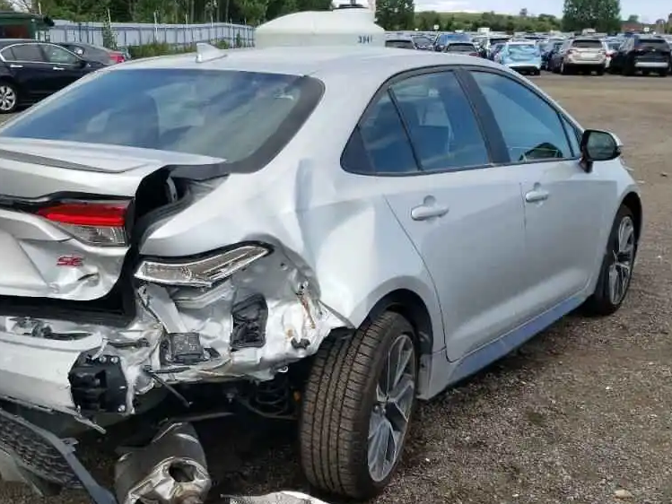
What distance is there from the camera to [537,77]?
3768 centimetres

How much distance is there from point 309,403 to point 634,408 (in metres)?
1.92

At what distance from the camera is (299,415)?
3169 millimetres

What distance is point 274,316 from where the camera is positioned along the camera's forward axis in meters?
2.92

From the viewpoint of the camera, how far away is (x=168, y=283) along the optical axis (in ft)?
8.92

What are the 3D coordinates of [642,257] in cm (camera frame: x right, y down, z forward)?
(237, 5, 735)

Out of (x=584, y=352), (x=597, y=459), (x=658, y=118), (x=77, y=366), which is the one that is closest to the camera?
(x=77, y=366)

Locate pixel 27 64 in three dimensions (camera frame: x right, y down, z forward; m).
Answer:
(-5.96, -3.62, 18.06)

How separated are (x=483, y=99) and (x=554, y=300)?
1084mm

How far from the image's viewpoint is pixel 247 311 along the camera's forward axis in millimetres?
2885

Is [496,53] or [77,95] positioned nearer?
[77,95]

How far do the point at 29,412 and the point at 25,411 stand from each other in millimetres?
12

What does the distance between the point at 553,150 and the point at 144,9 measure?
156ft

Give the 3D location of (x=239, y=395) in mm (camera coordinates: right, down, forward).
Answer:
(-330, 490, 3153)

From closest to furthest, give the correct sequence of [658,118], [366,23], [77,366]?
[77,366] < [366,23] < [658,118]

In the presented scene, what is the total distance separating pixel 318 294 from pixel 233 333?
322 millimetres

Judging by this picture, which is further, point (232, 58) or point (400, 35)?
point (400, 35)

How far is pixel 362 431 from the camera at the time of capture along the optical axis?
3142 mm

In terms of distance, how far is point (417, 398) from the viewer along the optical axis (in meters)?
3.69

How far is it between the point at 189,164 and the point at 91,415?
816mm

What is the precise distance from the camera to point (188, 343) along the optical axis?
278 centimetres

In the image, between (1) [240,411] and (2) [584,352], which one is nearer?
(1) [240,411]

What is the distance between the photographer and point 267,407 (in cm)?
325
